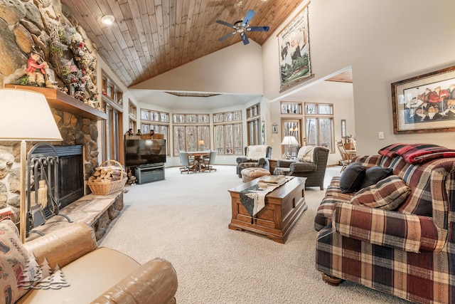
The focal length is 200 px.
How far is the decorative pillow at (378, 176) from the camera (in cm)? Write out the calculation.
Edge pixels: (362, 183), (393, 172)
Real span ≈ 33.9 cm
Span in pixels = √((393 − 362)² + (183 − 172)²) = 33 px
Distance from the camera = focal length × real span ÷ span in pixels = 200 × 33.9 ÷ 33 = 205.5 cm
